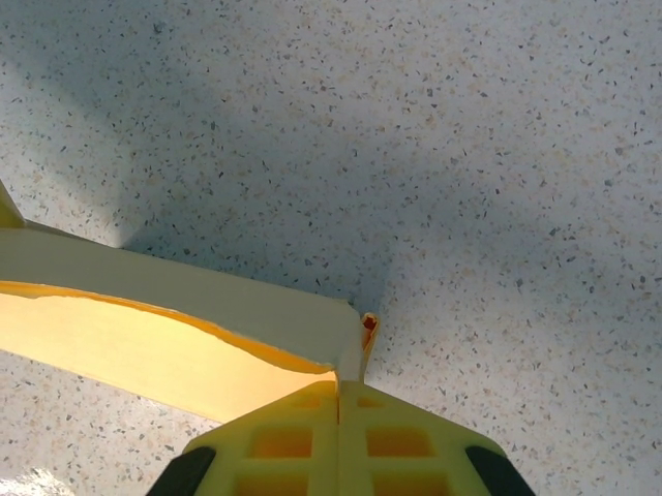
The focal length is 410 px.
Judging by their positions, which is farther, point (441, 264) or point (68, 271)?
point (441, 264)

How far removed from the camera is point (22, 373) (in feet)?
0.786

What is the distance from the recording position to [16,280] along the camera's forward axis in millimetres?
94

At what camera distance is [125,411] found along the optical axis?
23.0cm

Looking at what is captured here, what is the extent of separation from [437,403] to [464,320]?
0.148 feet

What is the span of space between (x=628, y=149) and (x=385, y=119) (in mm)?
125

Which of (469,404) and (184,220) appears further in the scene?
(184,220)

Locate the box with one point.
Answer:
[198, 321]

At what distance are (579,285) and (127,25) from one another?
29.9 centimetres

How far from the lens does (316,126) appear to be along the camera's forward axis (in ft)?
0.743

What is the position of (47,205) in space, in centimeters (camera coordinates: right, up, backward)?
(-17.5, 2.9, -24.5)

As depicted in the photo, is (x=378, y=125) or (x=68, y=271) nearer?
(x=68, y=271)

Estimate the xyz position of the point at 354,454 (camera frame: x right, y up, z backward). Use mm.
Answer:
(3, -31, -62)

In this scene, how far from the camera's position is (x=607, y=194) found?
8.05 inches

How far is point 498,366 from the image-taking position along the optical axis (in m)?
0.206

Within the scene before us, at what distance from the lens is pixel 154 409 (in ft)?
0.746

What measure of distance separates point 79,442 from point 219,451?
0.227 m

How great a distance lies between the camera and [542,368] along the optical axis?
0.203 m
